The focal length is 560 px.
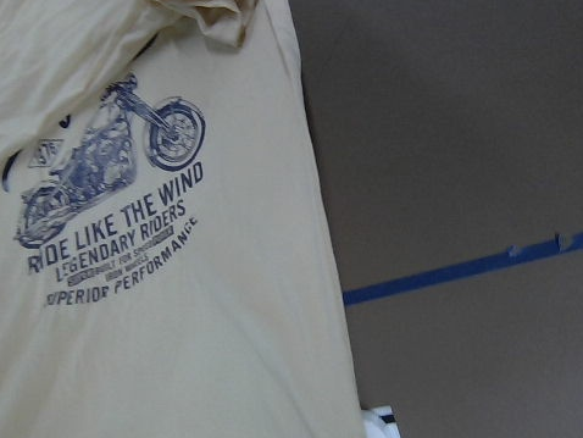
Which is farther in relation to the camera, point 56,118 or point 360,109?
point 56,118

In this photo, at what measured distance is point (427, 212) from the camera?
37.3 cm

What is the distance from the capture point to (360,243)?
0.386 meters

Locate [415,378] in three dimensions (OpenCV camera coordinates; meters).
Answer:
(0.084, 0.109, 0.381)

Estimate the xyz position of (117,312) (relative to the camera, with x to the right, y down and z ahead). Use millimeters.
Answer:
(-127, 69, 417)

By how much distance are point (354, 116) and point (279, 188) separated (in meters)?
0.071

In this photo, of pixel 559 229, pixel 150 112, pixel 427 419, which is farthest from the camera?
pixel 150 112

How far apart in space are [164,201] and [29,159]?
11.1 centimetres

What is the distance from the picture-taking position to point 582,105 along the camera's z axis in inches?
13.48

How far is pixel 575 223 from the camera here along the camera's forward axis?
0.348 metres

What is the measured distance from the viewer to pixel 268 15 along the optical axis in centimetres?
38.4

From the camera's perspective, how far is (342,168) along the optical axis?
38.6 cm

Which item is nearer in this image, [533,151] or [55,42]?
[533,151]

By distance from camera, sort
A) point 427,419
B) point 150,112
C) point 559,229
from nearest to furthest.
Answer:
point 559,229, point 427,419, point 150,112

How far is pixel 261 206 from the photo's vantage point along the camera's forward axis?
384mm

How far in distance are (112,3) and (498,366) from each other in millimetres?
370

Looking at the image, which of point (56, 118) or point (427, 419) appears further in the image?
point (56, 118)

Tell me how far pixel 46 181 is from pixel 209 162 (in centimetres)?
12.9

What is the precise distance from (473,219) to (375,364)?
12.0 centimetres

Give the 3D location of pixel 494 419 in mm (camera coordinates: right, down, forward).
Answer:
(134, 133, 368)

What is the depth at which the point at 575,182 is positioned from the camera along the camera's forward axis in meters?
0.346

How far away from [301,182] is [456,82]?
0.120 meters

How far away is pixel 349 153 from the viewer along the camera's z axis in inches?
15.14
